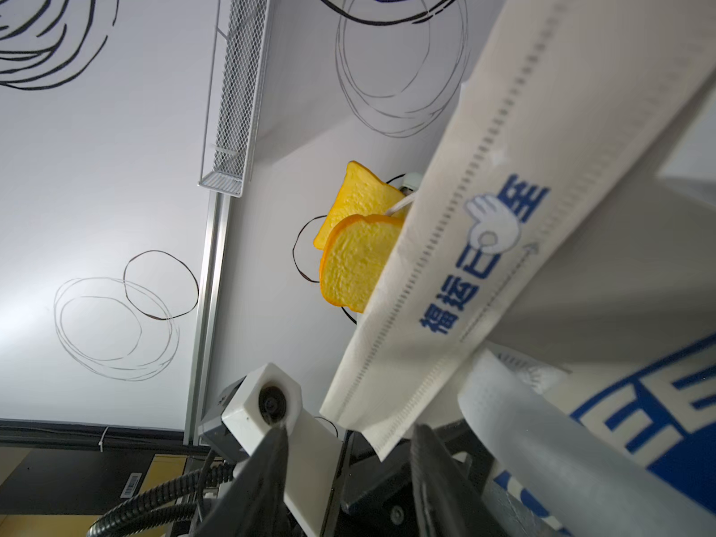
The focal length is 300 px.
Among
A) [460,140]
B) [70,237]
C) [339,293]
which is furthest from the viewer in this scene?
[70,237]

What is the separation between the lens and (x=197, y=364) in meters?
0.530

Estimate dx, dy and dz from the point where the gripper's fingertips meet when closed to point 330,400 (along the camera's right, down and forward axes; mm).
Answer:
(-9, -1, 26)

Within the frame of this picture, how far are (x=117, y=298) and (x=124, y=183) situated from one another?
184mm

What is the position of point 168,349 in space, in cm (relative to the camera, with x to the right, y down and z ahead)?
(-34.6, 13.8, 53.8)

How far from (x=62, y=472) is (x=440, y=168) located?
874 mm

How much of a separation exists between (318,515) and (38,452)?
78.7 cm

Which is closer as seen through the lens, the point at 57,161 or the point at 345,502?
the point at 345,502

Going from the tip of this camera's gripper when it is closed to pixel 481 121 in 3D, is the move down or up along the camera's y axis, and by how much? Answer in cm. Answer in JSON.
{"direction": "up", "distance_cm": 8.0}

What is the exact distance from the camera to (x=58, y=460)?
57.9cm

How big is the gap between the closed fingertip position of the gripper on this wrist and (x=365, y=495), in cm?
6.9

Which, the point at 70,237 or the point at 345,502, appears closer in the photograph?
the point at 345,502

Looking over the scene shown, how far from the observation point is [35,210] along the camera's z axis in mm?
413

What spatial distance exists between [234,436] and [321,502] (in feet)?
0.199

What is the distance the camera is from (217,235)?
45.0 centimetres

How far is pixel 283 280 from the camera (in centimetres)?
52.5

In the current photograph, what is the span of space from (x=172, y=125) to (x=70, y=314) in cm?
34.6

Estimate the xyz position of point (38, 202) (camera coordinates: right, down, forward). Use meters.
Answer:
(-0.453, -0.087, 0.410)

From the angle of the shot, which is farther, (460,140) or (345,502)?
(345,502)

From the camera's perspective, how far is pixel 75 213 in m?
0.424

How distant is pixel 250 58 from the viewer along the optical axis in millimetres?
361

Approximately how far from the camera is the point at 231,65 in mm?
360

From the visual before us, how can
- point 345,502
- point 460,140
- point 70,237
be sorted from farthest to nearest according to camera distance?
point 70,237 → point 345,502 → point 460,140

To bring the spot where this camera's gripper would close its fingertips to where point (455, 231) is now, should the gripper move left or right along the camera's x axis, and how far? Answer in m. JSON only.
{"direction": "right", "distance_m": 0.028}

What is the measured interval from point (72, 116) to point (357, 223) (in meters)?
0.405

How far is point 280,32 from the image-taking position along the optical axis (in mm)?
388

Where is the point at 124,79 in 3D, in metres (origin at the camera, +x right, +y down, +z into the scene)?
(-0.299, -0.225, 0.374)
